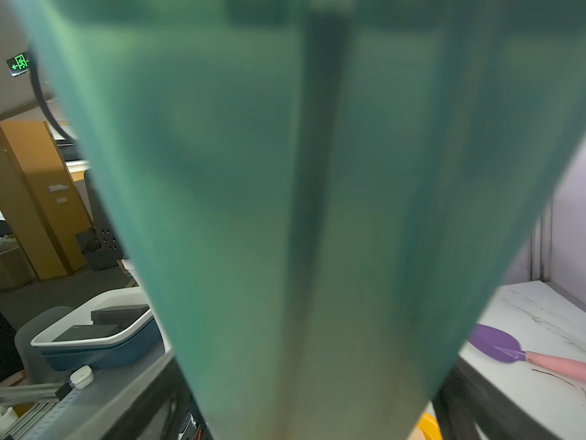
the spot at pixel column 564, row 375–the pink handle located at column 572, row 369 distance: 2.3 centimeters
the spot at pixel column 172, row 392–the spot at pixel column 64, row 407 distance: 86.0 centimeters
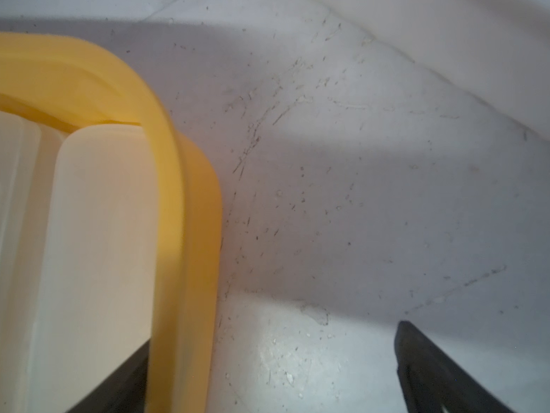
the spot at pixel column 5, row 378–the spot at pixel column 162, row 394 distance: 11.3 centimeters
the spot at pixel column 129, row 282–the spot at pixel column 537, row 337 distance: 20.2 centimeters
